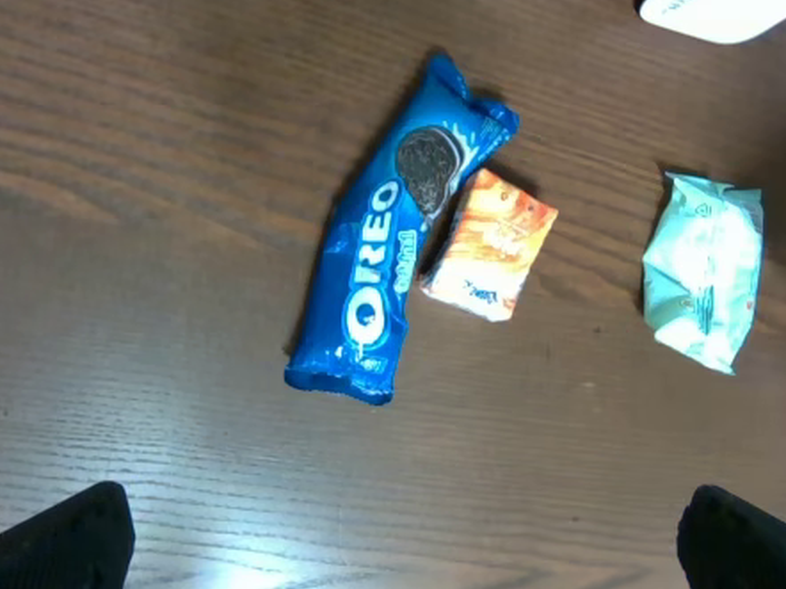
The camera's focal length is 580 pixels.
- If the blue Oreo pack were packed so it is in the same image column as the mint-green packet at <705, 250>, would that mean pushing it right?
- Yes
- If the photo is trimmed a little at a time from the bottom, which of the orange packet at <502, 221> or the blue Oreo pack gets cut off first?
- The orange packet
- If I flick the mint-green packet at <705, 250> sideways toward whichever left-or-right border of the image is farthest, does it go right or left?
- Left
